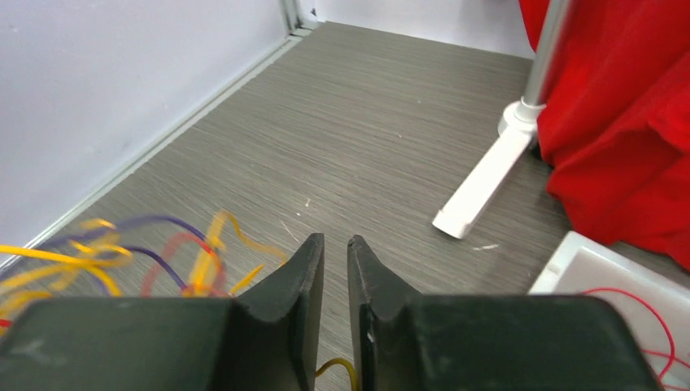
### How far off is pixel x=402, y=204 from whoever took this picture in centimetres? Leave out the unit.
37.1

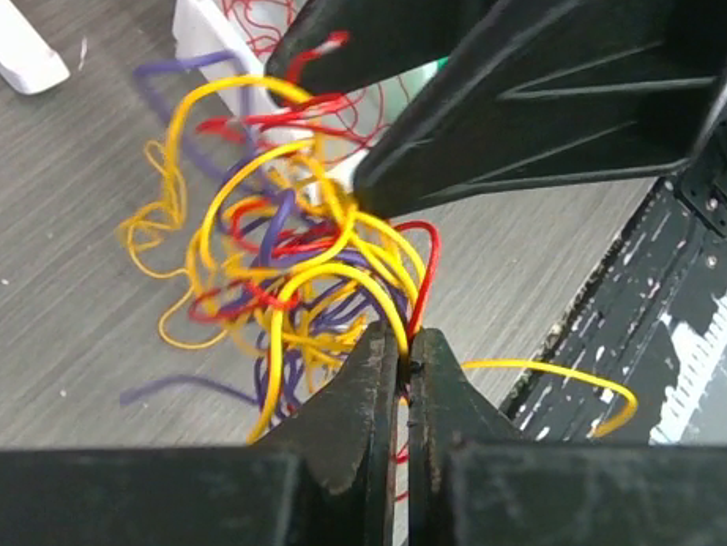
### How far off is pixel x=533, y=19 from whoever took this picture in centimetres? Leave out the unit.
12.4

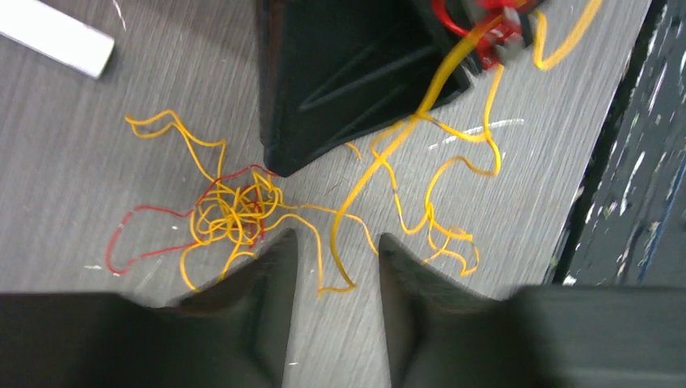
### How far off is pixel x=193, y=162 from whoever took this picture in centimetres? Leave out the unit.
25.9

